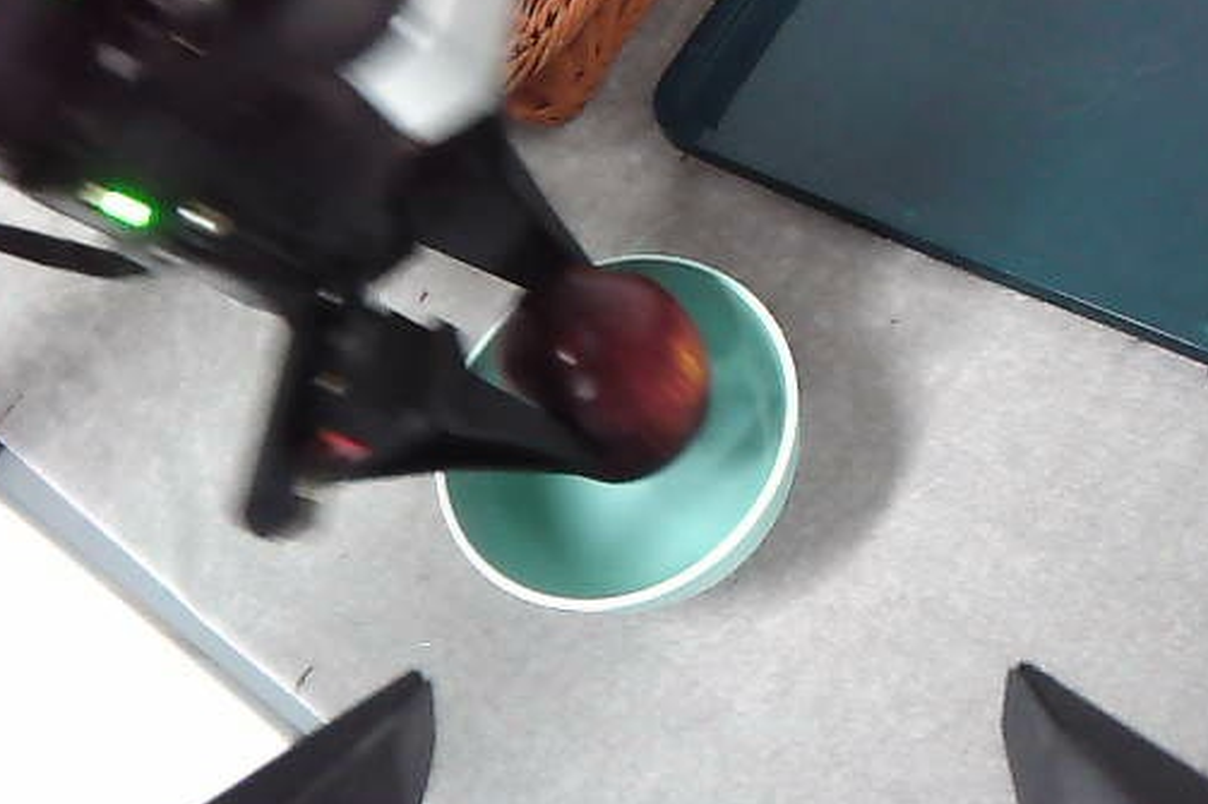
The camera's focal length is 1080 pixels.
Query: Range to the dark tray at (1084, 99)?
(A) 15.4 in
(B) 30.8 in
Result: A
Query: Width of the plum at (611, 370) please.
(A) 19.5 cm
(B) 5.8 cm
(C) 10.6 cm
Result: B
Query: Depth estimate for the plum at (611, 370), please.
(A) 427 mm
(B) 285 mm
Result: B
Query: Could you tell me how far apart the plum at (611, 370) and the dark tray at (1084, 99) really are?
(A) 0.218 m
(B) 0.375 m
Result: A
